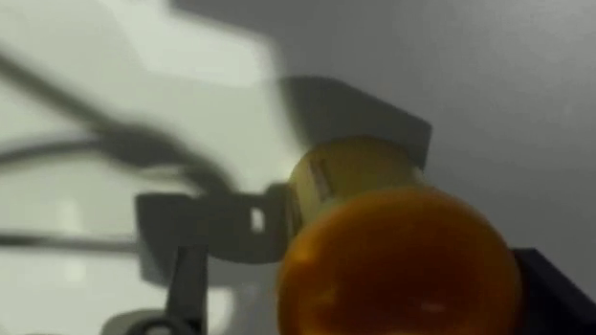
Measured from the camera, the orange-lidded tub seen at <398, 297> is 14.9 centimeters away.
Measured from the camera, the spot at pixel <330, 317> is 14.8 centimeters away.
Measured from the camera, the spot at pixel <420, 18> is 17.9 centimeters away.
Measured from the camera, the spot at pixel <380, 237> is 14.5 centimeters away.
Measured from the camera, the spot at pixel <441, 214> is 14.5 centimeters away.
